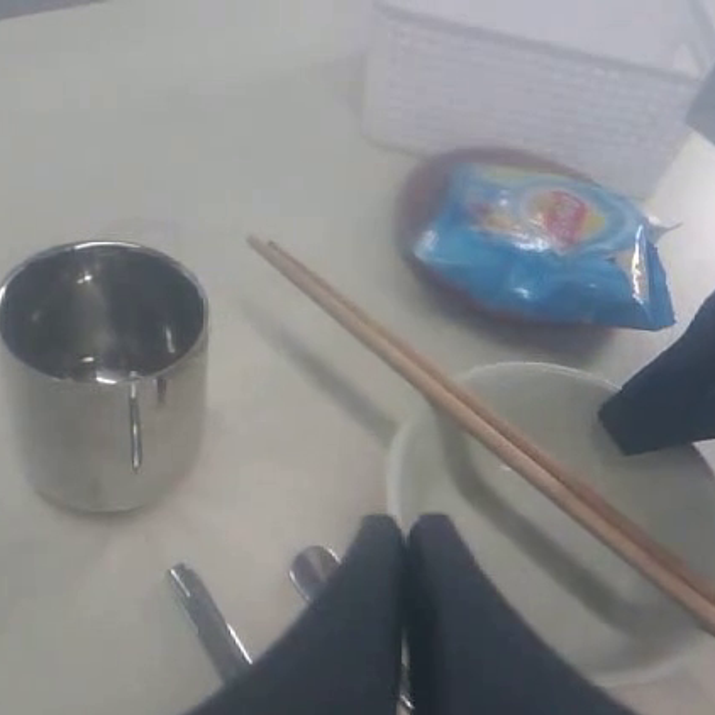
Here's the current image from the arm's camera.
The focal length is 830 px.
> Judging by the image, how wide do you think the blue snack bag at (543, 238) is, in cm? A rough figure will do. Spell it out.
Thirteen centimetres.
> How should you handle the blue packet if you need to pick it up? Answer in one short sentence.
Grip it gently so that the packet doesn't burst or its contents get crushed.
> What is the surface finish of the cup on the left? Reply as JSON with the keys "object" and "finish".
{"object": "cup", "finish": "shiny, reflective metal"}
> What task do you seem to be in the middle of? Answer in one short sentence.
I seem to be arranging or clearing tableware and utensils on a table.
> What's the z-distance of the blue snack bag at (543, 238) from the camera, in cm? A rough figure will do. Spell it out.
Forty-three centimetres.
